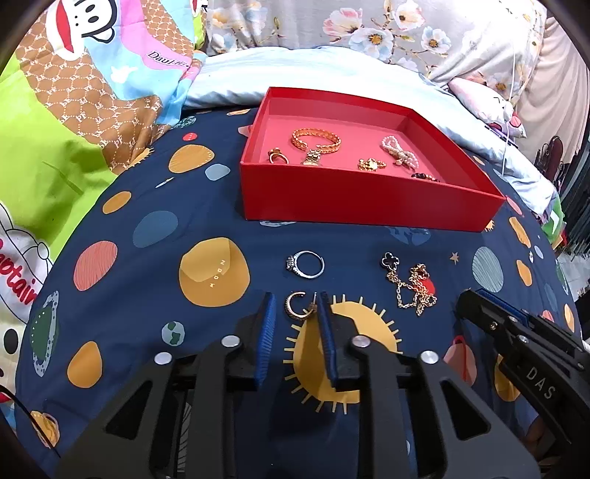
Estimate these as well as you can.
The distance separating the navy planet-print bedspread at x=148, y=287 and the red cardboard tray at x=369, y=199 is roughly 16 centimeters.
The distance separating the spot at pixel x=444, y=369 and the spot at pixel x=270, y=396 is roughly 8 centimeters.
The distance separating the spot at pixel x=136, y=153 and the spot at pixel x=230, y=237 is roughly 22 centimeters.
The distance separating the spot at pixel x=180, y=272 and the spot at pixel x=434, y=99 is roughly 93 centimeters.
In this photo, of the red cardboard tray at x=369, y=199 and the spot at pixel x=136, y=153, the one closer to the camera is the red cardboard tray at x=369, y=199.
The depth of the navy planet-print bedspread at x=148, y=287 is 12 centimeters.
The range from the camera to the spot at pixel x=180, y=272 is 13 centimeters.
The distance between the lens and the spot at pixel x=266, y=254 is 15 centimeters.
